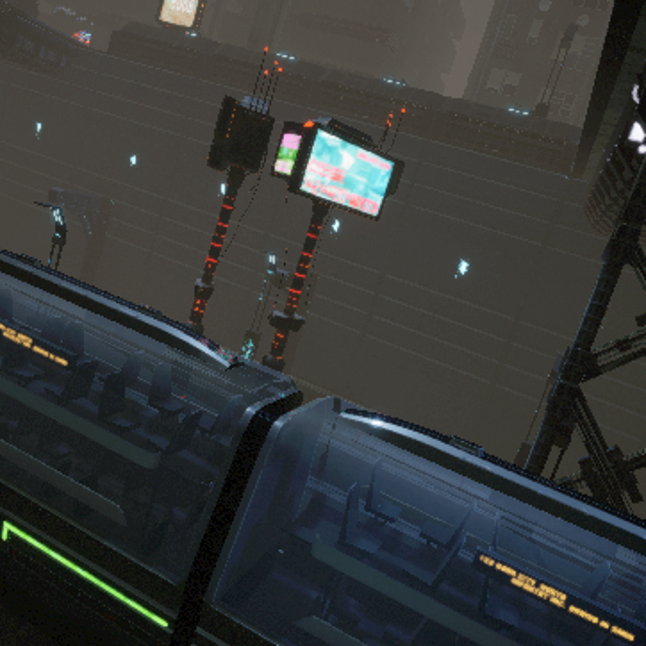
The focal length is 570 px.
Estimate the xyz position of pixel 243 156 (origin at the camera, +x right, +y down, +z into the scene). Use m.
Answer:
(-1.76, -3.75, 12.76)

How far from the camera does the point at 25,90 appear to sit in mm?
31691

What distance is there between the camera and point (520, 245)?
22.8 m

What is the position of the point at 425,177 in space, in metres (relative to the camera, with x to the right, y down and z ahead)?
(4.40, -6.23, 24.04)

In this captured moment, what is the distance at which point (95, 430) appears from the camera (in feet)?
29.1

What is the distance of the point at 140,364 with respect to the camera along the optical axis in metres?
10.8

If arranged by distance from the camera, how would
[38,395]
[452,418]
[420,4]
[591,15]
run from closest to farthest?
1. [38,395]
2. [452,418]
3. [591,15]
4. [420,4]

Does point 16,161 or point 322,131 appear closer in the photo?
point 322,131

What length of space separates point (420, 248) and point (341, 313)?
4.54 metres

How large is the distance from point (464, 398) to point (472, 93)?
18.6 metres

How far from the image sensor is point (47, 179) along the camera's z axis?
3154 cm

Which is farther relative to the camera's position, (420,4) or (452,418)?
(420,4)

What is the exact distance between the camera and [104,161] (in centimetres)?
3033

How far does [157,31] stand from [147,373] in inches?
740

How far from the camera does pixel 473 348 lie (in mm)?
23821

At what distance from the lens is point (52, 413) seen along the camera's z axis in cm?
915

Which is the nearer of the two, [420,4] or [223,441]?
[223,441]

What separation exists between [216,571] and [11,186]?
31310mm

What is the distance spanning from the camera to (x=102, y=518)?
9746mm

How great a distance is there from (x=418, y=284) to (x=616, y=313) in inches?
314

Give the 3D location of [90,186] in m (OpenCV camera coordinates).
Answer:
(-12.26, -7.26, 30.51)

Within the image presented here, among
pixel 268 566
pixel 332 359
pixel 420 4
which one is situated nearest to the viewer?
pixel 268 566

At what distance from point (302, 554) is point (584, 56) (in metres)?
32.6
